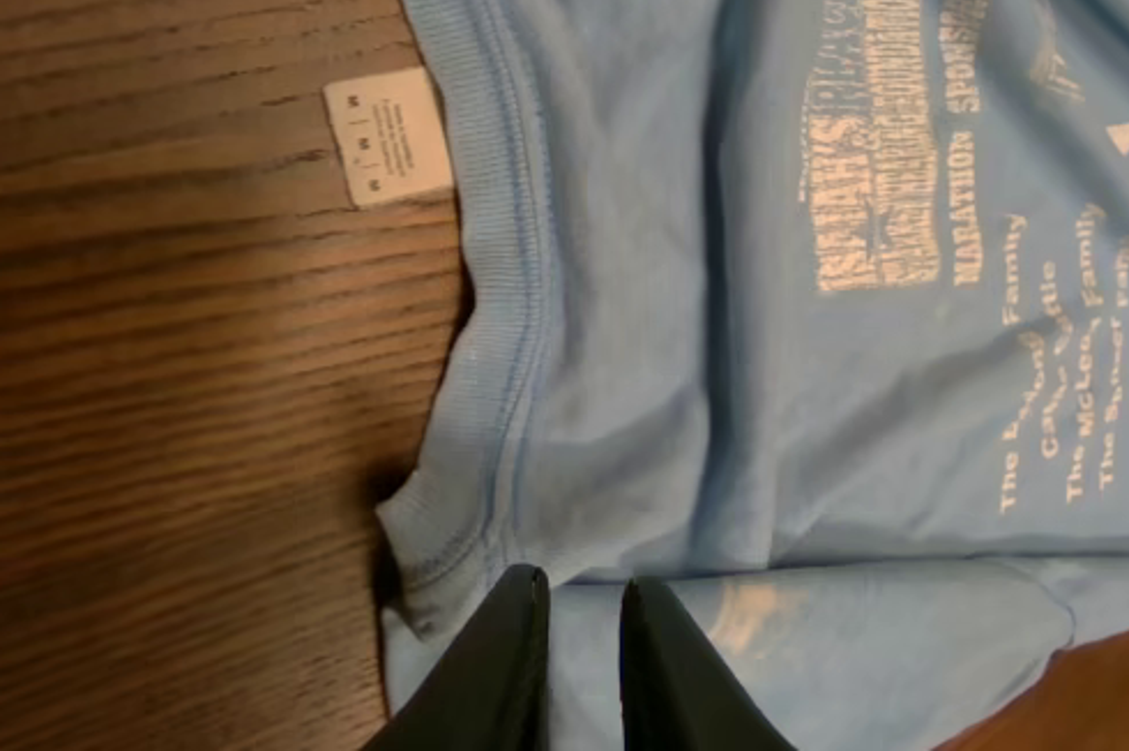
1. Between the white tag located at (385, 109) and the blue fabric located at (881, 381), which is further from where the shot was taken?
The blue fabric.
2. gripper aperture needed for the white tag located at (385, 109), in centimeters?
2.2 centimeters.
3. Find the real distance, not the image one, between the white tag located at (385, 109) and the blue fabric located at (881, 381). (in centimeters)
16.2 centimeters.
